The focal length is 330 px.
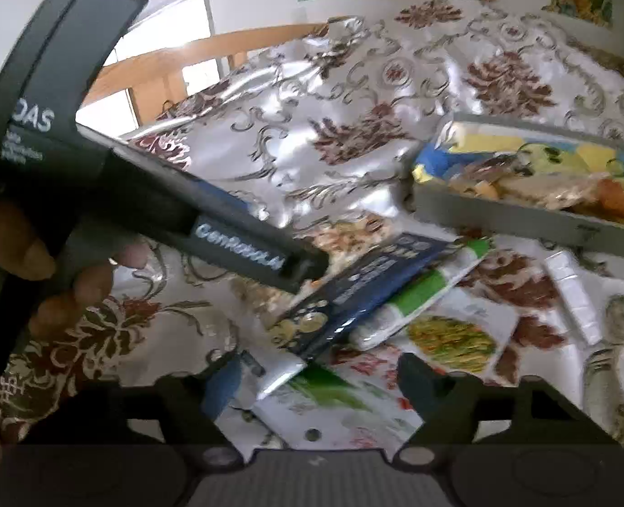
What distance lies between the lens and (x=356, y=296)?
20.0 centimetres

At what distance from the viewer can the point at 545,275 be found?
0.656 feet

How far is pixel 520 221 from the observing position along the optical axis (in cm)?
25.6

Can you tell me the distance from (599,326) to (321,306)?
0.192m

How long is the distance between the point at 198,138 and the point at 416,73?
377 millimetres

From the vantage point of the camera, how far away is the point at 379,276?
21.0 cm

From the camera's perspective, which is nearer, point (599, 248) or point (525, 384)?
point (525, 384)

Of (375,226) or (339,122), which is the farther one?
(339,122)

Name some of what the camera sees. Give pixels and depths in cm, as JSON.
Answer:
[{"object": "green-striped stick", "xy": [424, 297], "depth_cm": 20.1}, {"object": "blue packet", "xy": [360, 283], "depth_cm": 20.8}, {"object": "wooden rail", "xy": [206, 56], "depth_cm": 58.1}, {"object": "small white stick packet", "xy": [573, 293], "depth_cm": 18.2}]

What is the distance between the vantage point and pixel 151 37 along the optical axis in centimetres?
146.0

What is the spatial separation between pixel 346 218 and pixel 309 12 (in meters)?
1.170

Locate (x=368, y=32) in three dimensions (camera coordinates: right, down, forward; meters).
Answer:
(0.126, -0.512, 0.648)

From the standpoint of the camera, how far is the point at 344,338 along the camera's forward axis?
0.187 metres

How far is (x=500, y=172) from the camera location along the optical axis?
311mm

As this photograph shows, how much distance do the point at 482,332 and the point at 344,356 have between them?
0.089 meters

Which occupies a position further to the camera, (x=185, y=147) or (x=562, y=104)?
(x=562, y=104)

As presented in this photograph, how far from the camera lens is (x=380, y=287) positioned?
0.202 m

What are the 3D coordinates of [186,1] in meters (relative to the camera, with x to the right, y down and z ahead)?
(-0.612, -1.240, 1.216)
